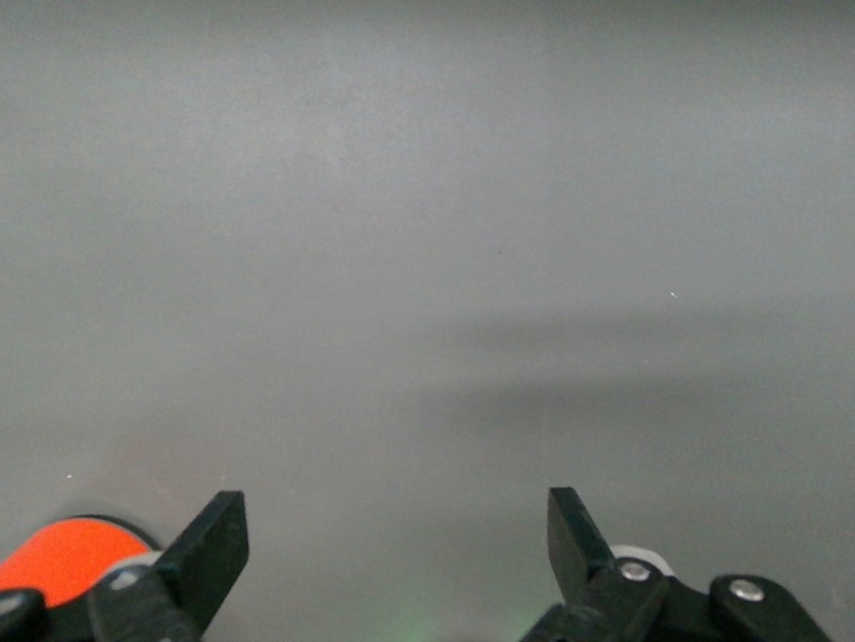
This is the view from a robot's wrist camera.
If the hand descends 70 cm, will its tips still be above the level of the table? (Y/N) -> N
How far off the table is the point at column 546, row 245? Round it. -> 0 cm
